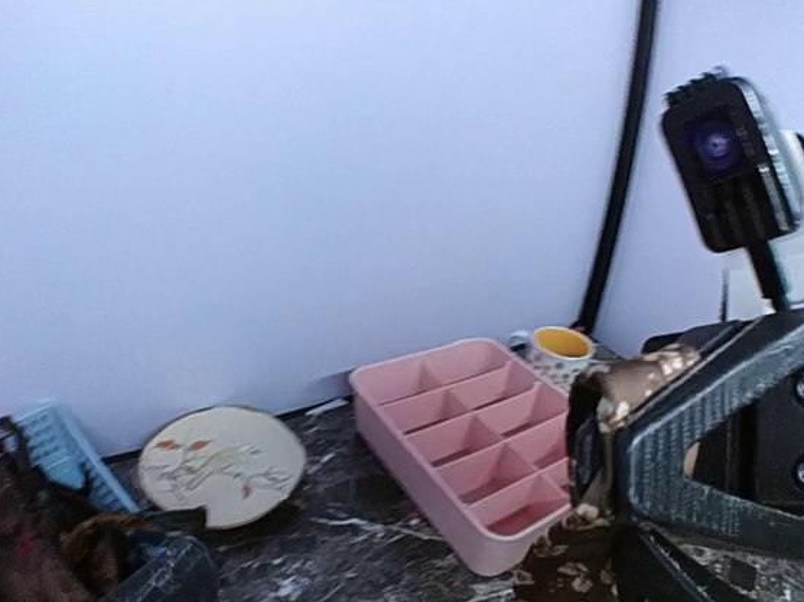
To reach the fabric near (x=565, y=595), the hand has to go right.
